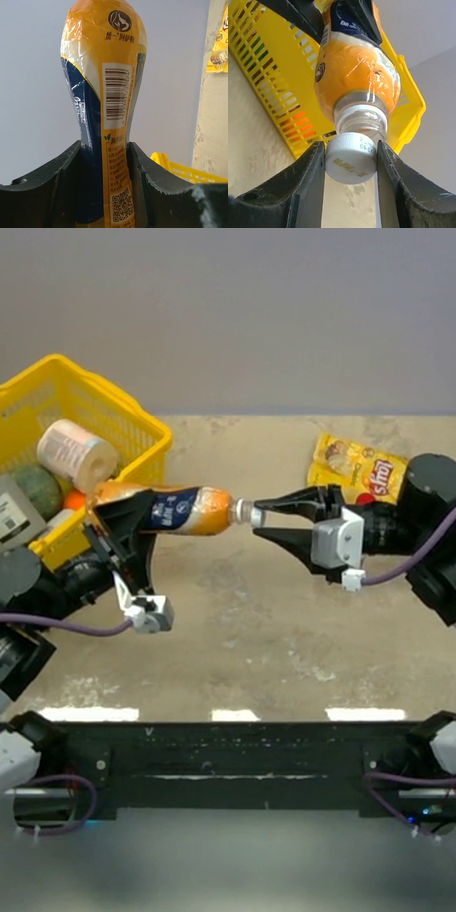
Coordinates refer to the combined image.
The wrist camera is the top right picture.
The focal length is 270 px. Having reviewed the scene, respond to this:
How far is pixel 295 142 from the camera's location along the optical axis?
584 millimetres

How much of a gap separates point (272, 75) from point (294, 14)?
329mm

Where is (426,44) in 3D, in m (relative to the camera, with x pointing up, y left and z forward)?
(0.229, -0.277, 0.861)

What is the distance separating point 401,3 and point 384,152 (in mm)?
720

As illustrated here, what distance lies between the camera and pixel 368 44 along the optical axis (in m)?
0.183

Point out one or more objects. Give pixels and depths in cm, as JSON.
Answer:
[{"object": "white cap", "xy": [350, 159], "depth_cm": 13.5}]

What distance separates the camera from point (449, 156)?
704 mm

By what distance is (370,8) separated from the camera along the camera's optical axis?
0.249 meters

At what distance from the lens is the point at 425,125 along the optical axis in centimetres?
80.4

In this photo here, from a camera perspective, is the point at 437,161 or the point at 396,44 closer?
the point at 437,161

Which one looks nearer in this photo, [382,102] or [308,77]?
[382,102]

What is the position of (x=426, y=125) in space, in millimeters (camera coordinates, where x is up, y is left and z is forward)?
(-36, -257, 801)

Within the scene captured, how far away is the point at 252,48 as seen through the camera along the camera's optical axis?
0.544 m

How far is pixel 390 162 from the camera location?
111 millimetres

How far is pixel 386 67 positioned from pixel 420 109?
20.70 inches

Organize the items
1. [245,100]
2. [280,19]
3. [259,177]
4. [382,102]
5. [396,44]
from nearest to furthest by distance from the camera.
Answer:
[382,102] → [280,19] → [259,177] → [245,100] → [396,44]

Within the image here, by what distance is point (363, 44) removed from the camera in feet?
0.596

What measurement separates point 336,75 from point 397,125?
1.553 feet
